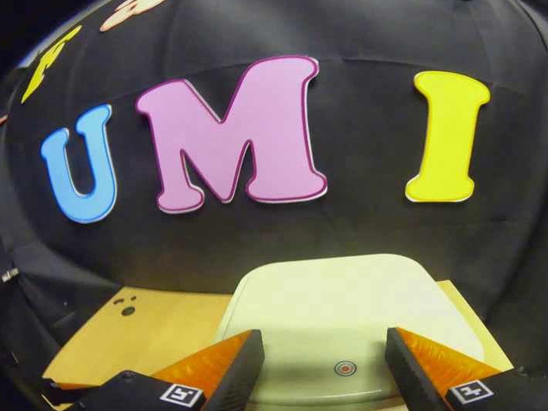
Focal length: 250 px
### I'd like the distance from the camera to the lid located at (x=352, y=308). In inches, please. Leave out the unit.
7.3

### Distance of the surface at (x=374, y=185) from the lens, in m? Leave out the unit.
0.426

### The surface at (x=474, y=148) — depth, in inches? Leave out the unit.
13.7

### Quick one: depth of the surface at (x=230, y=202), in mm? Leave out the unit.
485

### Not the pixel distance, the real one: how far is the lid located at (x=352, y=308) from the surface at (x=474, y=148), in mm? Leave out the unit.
426

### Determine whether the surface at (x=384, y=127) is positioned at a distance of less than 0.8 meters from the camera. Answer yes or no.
Yes.

